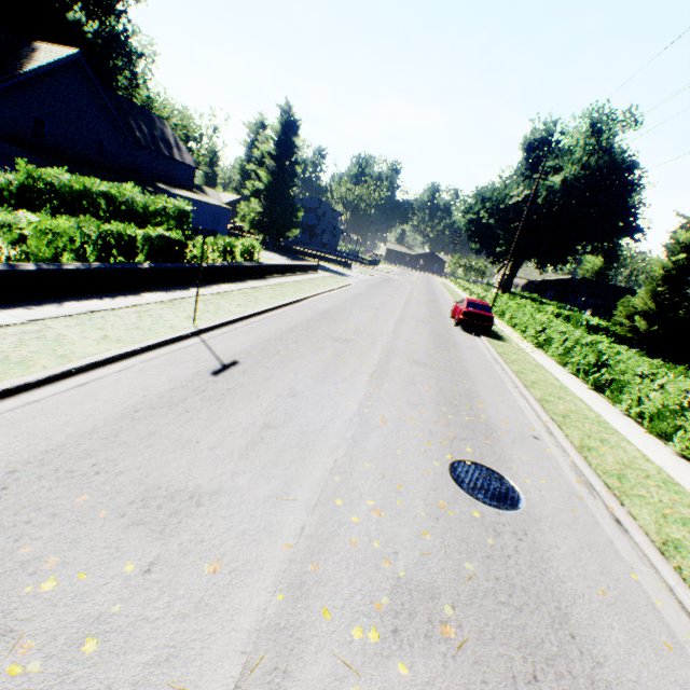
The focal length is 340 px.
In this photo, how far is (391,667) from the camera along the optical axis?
2.68m

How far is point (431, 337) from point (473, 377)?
4410 millimetres

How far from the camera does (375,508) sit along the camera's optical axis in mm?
4277

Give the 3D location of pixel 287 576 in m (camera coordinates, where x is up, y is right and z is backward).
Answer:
(-2.13, -0.53, -3.17)

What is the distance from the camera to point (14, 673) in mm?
2143

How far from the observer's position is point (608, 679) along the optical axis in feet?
9.84

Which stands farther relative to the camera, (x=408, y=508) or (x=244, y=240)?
(x=244, y=240)

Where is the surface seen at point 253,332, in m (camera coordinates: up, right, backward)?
(0.35, -2.58, -9.78)

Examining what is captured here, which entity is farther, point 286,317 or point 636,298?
point 636,298

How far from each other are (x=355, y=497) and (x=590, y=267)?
83668 mm

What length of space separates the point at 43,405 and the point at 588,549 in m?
7.48

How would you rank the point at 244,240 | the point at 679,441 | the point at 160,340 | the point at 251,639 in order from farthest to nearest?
the point at 244,240 > the point at 679,441 > the point at 160,340 > the point at 251,639

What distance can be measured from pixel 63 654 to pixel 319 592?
1.84 m

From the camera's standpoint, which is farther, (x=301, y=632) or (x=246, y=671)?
(x=301, y=632)

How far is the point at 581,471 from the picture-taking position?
6.53m

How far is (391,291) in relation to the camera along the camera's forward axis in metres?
29.2

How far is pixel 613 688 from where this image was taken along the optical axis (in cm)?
294

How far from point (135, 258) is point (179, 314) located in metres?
3.60

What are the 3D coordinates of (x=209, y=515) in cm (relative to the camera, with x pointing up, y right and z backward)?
(-178, -141, -359)

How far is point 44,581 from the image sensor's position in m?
2.66

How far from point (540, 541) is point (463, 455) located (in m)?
1.77

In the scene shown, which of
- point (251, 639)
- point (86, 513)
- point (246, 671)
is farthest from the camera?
point (86, 513)

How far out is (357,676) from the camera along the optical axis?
2.57 metres
